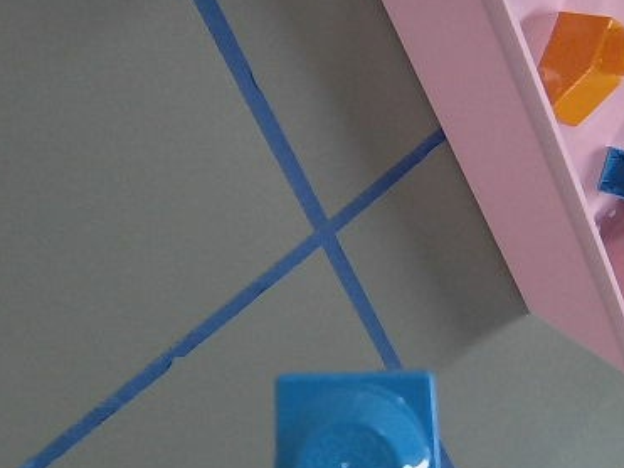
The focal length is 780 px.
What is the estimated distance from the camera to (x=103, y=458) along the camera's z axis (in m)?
0.395

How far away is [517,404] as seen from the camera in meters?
0.568

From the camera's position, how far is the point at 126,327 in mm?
379

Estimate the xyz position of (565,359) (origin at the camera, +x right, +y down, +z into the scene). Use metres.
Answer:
(0.186, 0.092, 0.585)

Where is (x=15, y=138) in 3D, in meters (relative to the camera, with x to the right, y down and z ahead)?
(-0.124, -0.040, 0.324)

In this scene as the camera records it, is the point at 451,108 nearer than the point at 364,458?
No

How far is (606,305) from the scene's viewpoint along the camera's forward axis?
43.3cm

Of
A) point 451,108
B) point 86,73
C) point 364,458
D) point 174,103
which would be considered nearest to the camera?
point 364,458

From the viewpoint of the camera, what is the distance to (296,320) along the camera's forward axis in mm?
435

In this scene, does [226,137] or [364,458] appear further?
[226,137]

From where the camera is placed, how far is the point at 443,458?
0.541 m

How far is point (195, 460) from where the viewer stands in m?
0.426

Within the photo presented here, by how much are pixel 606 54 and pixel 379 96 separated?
138 millimetres

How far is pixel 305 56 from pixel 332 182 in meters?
0.071

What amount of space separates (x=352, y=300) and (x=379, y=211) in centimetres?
5.4

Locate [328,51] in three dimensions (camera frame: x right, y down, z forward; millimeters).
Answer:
(9, -93, 394)

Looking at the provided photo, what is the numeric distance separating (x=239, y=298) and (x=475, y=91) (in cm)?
16.0

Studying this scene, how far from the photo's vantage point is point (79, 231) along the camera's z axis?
1.153 feet

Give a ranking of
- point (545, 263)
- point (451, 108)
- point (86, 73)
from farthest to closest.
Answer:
1. point (545, 263)
2. point (451, 108)
3. point (86, 73)

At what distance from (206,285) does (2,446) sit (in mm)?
117

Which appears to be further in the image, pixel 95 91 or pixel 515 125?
pixel 515 125

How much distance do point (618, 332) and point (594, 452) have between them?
0.777 feet

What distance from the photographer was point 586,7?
0.485 m
